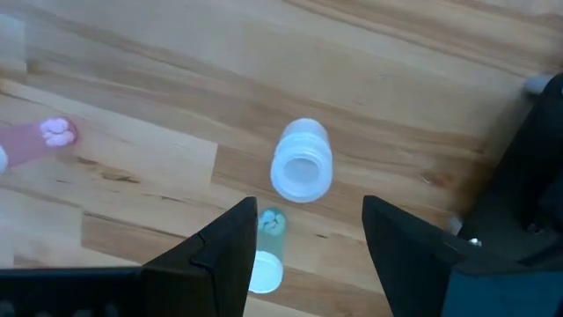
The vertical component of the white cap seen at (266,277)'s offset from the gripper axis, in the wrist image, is 2.8 inches down.
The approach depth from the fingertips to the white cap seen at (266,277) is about 1.5 inches.
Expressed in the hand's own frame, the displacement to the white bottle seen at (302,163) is 0.1 inches left, 0.1 inches up and 1.6 inches forward.
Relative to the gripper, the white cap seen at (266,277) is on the left.
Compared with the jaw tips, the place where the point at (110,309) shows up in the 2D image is lower.
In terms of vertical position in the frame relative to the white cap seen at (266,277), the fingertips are further up.
